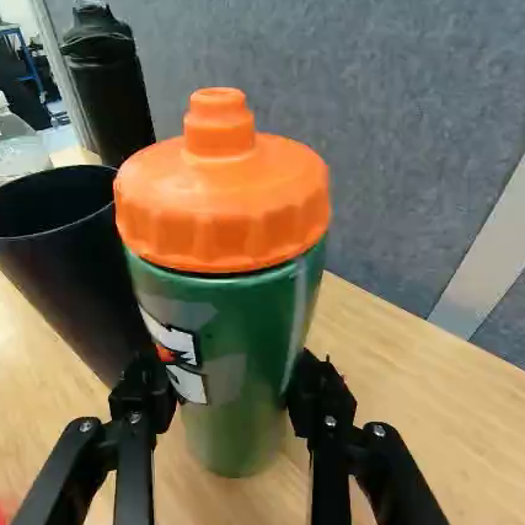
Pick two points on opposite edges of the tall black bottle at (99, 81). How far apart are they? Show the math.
Physical span ≈ 7.2 cm
Edges: (77, 89), (140, 67)
Apparent span = sqrt((140 - 77)^2 + (89 - 67)^2) = 67 px
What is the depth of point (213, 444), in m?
0.164
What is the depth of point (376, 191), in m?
0.304
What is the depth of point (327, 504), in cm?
9.3
